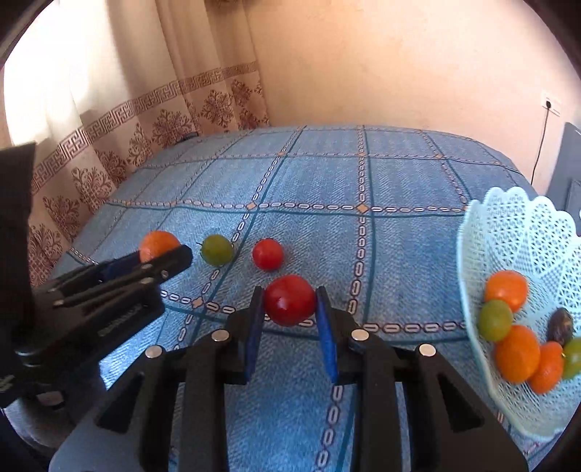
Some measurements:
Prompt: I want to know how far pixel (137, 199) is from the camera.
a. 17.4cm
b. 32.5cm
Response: b.

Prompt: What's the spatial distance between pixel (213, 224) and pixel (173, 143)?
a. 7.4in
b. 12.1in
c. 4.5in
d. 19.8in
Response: d.

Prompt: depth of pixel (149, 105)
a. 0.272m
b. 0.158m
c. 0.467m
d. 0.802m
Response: c.

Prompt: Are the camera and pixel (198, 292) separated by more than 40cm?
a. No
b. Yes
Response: a.

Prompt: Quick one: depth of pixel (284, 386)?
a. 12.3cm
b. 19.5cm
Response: a.

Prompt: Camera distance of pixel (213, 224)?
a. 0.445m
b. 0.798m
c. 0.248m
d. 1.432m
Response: c.

